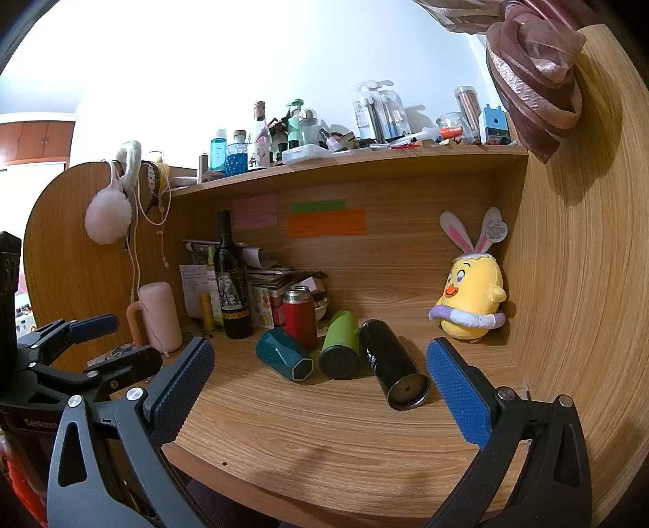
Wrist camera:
Where along the depth axis is the spot at (x=136, y=397), counting from the camera in centimetres? Reply in plain English.
6.0 cm from the camera.
Estimate the distance from the camera to the spot at (x=482, y=132). I need it in centimetres. Reply in plain English.
Around 35.0 cm.
If you measured straight from the spot at (x=482, y=132) to the spot at (x=127, y=198) with a ruler, what would you get in centimetres? Reply in plain English.
That's roughly 75.3 cm.
Ranking the spot at (x=457, y=436) and the spot at (x=274, y=284) by distance from the camera, which comes out farther? Reply in plain English.
Looks like the spot at (x=274, y=284).
